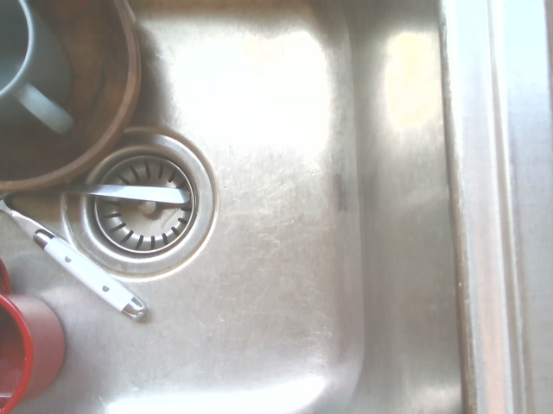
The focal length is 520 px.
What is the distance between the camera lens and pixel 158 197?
0.329 meters

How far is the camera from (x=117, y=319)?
1.059 feet

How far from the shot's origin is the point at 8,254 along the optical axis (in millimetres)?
324
